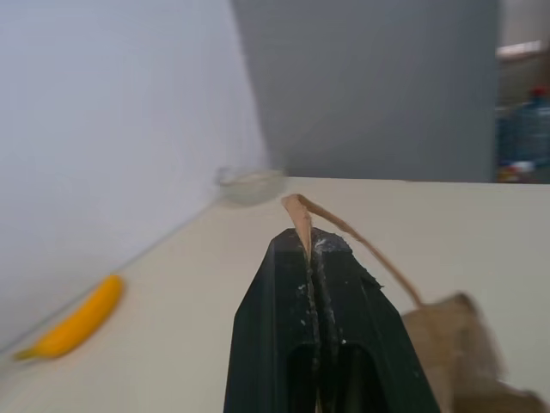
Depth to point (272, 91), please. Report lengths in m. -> 0.828 meters
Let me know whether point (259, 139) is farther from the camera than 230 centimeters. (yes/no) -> no
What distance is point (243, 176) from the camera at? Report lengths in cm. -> 80.1 centimeters
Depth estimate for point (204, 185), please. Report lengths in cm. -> 77.2 centimeters
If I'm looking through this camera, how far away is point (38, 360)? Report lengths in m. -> 0.450 meters
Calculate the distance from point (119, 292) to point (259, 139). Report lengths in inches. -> 21.0 inches
